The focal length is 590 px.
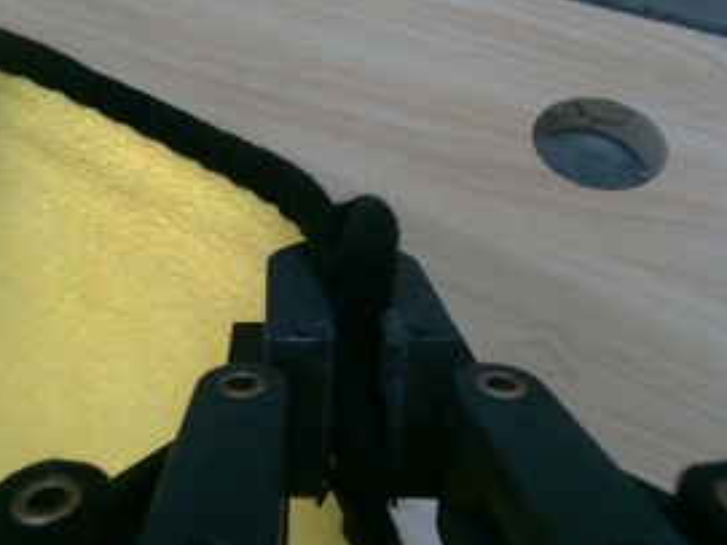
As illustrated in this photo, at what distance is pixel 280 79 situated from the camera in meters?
0.261

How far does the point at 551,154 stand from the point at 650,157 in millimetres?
36

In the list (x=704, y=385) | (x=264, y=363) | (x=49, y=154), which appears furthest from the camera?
(x=704, y=385)

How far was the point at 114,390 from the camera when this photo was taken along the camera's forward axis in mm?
123

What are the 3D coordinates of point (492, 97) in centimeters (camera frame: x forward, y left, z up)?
(25.5, -5.4, 7.5)

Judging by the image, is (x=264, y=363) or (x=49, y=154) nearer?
(x=264, y=363)

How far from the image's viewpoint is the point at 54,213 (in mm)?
138

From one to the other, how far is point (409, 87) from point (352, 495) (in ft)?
0.692

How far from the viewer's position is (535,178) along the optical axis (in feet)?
0.762

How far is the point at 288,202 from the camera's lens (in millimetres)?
104

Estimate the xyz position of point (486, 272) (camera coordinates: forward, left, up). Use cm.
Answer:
(21.0, -4.2, 0.0)

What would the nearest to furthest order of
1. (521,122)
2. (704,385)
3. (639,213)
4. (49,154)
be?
(49,154), (704,385), (639,213), (521,122)

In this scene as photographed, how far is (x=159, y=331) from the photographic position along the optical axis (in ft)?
0.382

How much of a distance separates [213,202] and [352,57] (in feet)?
0.602

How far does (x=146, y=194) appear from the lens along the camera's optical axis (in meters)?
0.115

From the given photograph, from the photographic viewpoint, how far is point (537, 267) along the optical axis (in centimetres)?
21.2

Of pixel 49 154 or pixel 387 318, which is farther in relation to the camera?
pixel 49 154

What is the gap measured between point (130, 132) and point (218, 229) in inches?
1.19

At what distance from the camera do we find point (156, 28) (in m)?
0.282

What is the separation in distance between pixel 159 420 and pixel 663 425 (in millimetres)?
146

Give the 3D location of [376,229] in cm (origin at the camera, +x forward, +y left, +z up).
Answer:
(8.9, -0.2, 0.7)

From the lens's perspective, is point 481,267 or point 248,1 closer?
point 481,267
